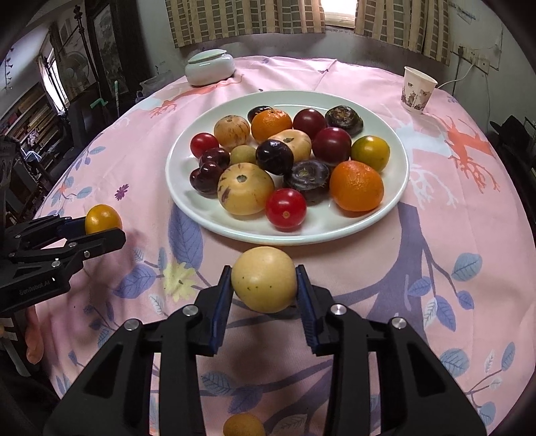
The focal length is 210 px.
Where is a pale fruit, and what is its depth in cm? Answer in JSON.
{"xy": [244, 186], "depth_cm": 15.3}
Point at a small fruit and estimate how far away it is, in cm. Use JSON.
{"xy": [263, 274], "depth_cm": 9.6}
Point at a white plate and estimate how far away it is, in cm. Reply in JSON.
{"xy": [326, 223], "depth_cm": 15.9}
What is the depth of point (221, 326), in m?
0.08
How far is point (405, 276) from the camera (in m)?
0.13
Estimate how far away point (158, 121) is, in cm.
33.4
